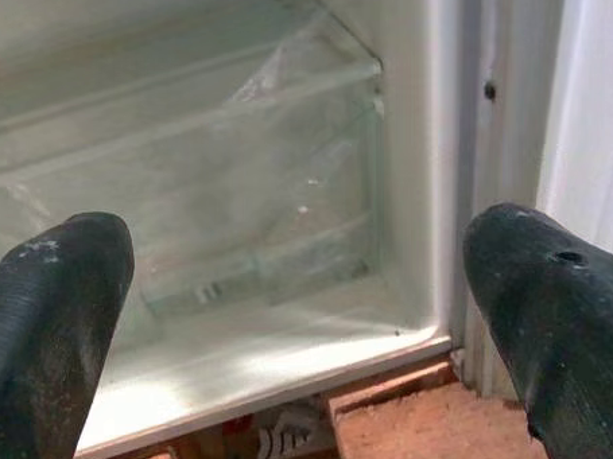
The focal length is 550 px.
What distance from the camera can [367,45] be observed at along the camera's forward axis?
39.3 centimetres

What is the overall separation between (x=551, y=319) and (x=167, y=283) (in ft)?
1.462

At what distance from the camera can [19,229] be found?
41.1 cm

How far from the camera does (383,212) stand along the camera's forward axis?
49.4cm

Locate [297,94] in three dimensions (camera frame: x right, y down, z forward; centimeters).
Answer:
(-0.8, -9.8, 40.0)

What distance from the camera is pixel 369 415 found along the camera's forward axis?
0.481 m

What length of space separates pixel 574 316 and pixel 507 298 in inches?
0.62

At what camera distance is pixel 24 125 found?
0.470m

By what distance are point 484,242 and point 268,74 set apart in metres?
0.328

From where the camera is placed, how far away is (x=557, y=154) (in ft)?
0.883

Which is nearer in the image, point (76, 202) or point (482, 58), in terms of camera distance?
point (482, 58)

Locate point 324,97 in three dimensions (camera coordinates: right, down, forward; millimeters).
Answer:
(12, -97, 406)

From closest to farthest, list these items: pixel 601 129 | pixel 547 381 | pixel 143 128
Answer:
pixel 547 381
pixel 601 129
pixel 143 128

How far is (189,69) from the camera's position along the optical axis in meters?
0.486

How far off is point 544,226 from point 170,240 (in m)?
0.403

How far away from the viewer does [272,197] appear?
18.13 inches

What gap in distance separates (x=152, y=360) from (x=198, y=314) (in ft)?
0.194

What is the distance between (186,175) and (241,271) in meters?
0.120

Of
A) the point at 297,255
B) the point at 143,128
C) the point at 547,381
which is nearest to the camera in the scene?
the point at 547,381

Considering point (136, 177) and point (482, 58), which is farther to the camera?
point (136, 177)

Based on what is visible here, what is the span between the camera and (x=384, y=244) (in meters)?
0.521

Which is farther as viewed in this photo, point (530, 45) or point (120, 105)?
point (120, 105)

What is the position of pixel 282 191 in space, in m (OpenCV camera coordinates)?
(-0.021, -0.031, 0.459)
